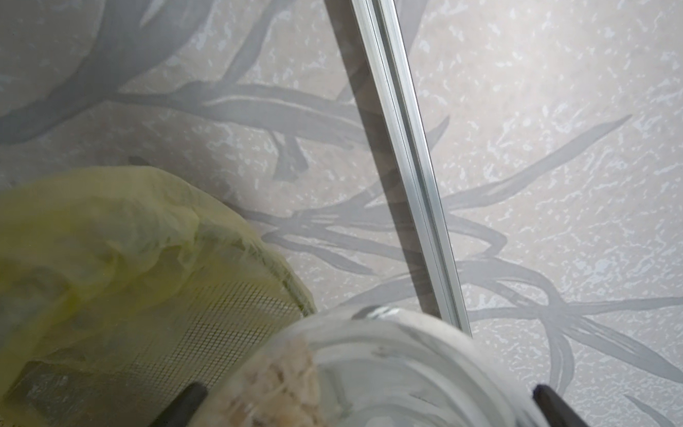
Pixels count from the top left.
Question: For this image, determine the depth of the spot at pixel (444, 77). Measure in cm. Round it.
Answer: 30 centimeters

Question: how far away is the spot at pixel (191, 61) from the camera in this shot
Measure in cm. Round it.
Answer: 31 centimeters

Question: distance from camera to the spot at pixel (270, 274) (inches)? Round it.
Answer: 9 inches

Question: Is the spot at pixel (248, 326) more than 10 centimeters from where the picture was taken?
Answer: yes

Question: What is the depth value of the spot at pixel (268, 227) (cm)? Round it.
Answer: 39 centimeters

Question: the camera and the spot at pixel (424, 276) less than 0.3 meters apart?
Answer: no

